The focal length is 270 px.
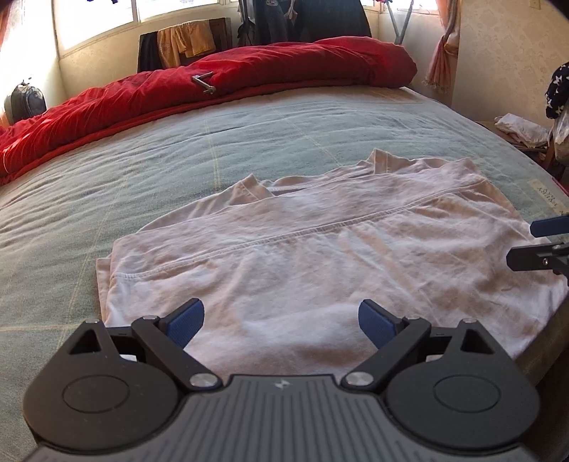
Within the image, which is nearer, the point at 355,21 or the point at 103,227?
the point at 103,227

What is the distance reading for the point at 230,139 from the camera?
442 millimetres

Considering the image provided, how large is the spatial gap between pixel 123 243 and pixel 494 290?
356 millimetres

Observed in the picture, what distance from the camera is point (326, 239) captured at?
0.228 meters

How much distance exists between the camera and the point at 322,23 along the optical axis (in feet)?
5.006

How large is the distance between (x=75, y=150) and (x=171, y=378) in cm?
83.2

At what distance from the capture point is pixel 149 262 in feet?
0.721

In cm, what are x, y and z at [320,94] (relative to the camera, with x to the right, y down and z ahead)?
(11.1, -40.7, 65.6)

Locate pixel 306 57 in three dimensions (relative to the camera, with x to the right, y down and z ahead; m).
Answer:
(0.077, -0.561, 0.675)

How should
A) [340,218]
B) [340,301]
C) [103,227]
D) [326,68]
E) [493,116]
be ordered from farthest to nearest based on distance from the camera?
[493,116], [326,68], [103,227], [340,218], [340,301]

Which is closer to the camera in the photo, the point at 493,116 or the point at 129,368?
the point at 129,368

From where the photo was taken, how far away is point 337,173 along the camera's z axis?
312 mm

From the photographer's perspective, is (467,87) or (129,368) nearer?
(129,368)

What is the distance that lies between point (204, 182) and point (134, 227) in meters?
0.108

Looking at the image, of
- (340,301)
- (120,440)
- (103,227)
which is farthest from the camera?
(103,227)

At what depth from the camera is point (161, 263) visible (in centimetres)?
21.9

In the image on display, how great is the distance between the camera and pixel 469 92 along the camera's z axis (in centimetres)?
128.8

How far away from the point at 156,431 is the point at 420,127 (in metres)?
0.615

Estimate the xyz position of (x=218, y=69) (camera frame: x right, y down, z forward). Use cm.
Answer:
(-19.9, -54.6, 70.6)

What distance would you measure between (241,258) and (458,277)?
0.603ft

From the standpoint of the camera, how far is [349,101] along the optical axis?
60.4cm

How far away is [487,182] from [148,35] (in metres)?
1.937

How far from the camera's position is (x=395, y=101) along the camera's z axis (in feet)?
2.106
